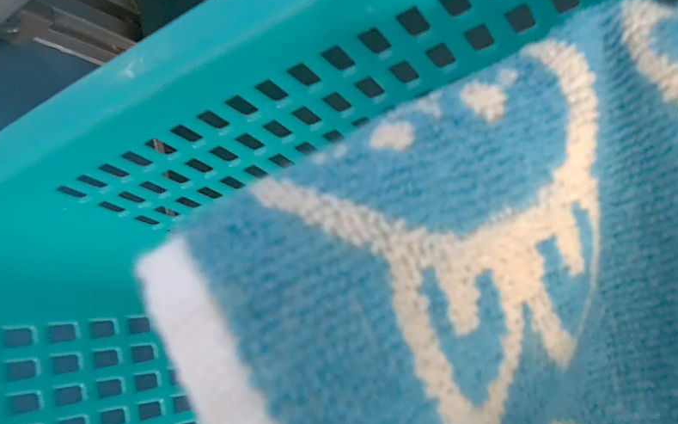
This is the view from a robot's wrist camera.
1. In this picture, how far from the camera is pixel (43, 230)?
Its depth is about 0.213 meters.
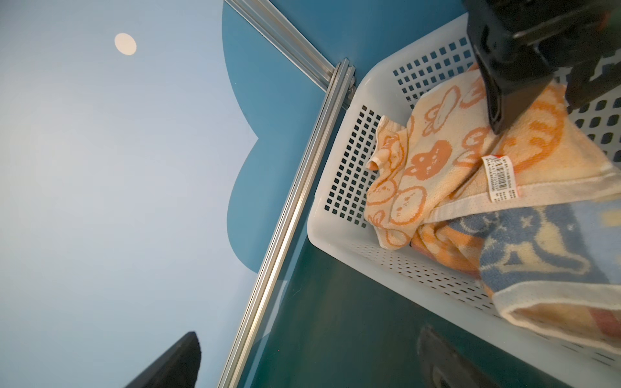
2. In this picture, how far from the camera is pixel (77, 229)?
Its depth is about 0.297 meters.
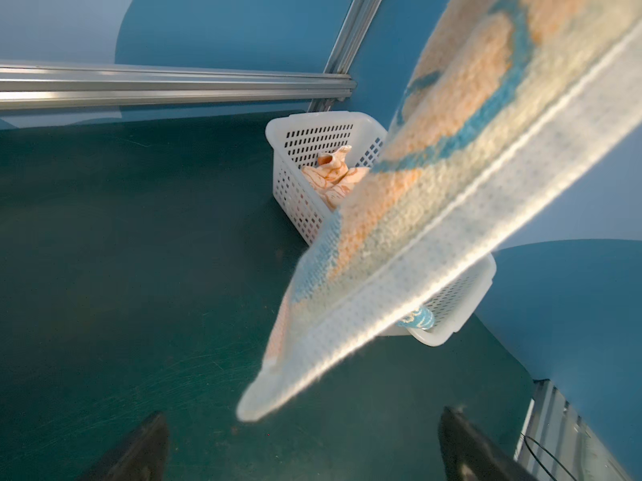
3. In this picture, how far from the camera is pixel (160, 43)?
Its depth is about 0.351 meters.
